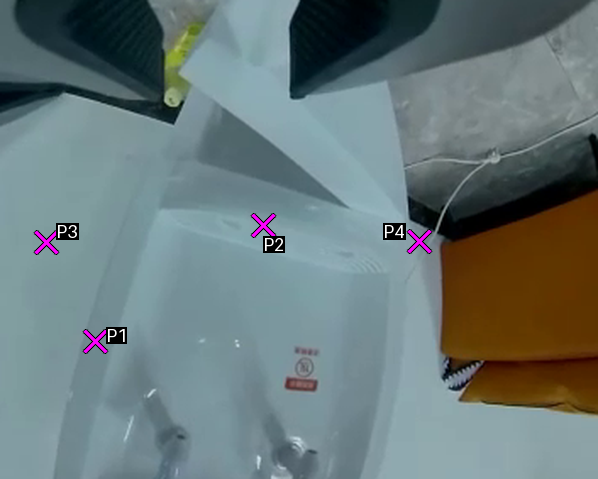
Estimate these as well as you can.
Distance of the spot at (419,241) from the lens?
90 cm.
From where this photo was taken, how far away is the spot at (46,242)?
35 cm.
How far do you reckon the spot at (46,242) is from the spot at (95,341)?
40 cm.
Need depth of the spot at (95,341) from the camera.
15 cm.
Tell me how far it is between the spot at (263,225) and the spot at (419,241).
83 cm.
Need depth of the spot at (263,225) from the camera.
21 cm.
